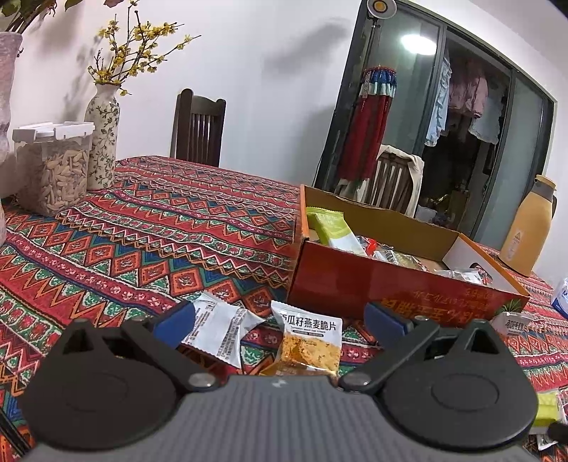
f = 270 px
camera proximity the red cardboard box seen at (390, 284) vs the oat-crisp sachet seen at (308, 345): oat-crisp sachet
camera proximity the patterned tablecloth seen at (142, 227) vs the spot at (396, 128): patterned tablecloth seen at (142, 227)
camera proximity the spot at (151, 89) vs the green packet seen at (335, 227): green packet seen at (335, 227)
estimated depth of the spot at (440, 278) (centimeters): 21.8
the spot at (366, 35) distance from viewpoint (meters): 1.499
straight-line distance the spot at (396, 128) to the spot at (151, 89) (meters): 1.892
